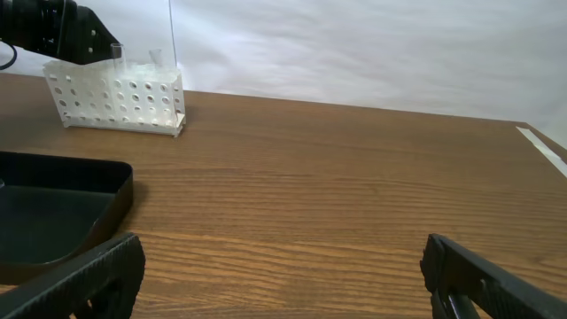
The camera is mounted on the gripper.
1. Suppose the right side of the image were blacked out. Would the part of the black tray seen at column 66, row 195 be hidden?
No
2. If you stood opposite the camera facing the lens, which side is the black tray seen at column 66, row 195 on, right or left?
Right
